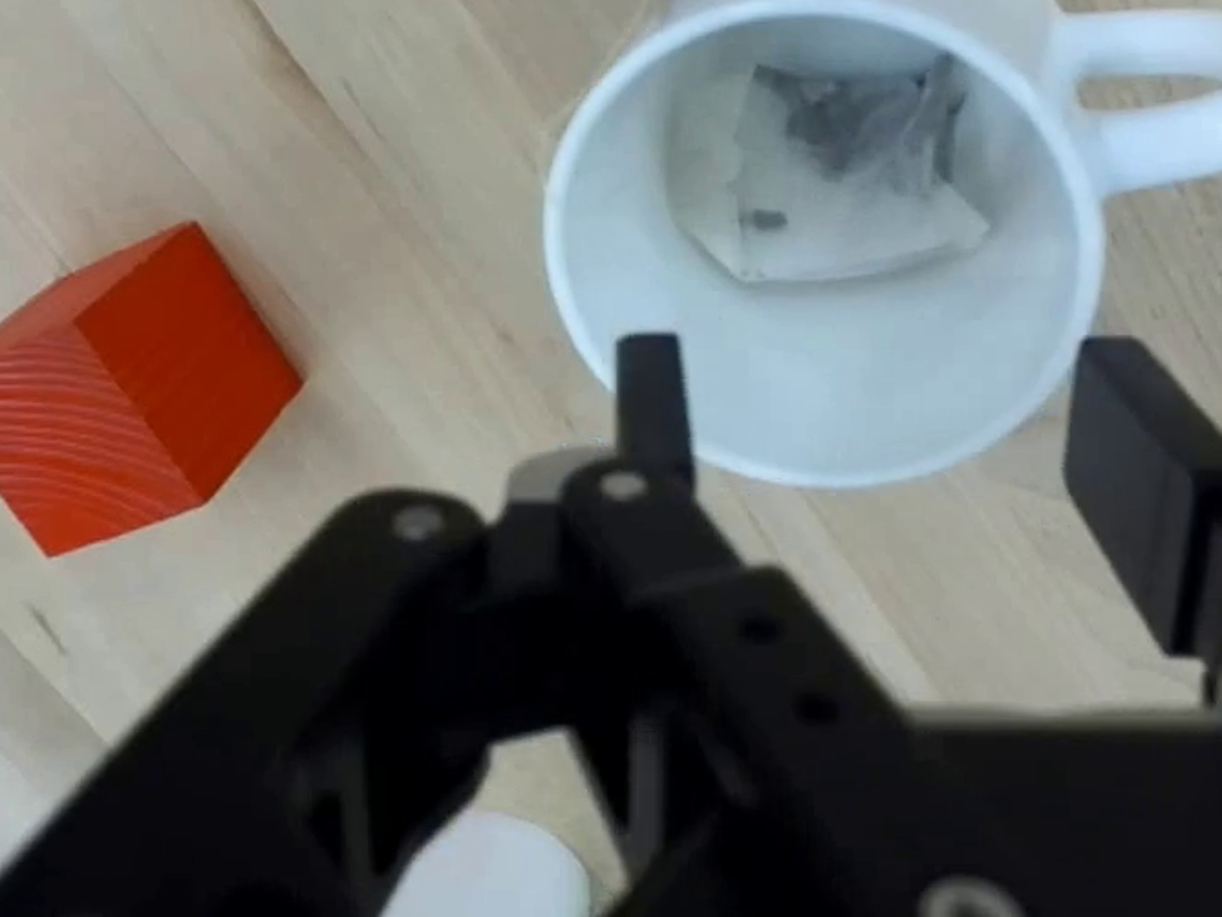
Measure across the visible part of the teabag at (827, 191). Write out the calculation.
Physical size ≈ 3.9 cm
Opposite edges: (824, 78), (831, 279)
Size in pixels = √((831 − 824)² + (279 − 78)²) = 201 px
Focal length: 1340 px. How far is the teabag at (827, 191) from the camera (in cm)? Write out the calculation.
Depth = focal length × physical size ÷ size in pixels = 1340 × 3.9 ÷ 201 = 26.0 cm
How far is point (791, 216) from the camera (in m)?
0.246
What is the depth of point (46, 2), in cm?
30.4
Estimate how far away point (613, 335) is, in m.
0.208
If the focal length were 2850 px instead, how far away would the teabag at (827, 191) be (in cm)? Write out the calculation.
Depth = focal length × physical size ÷ size in pixels = 2850 × 3.9 ÷ 201 = 55.3 cm
